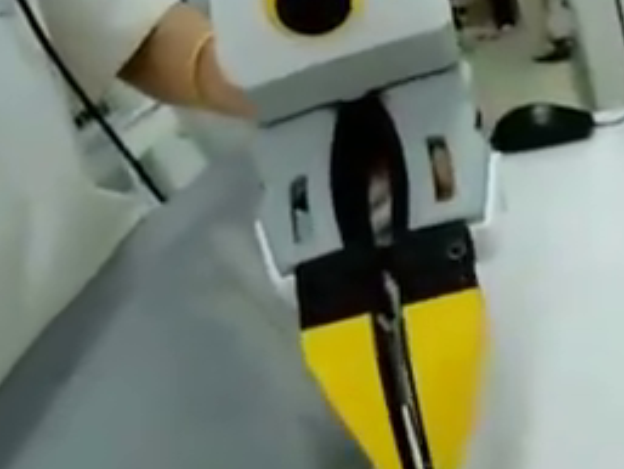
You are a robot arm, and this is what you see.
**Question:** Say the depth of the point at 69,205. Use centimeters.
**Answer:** 25.0 cm

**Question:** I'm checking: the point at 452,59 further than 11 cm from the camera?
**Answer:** Yes

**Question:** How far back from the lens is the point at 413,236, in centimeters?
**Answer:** 13.8 cm

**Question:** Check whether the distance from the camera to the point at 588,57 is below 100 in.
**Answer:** Yes

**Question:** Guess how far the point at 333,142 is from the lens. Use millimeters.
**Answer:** 168 mm

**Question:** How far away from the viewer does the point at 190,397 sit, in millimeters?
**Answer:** 267 mm

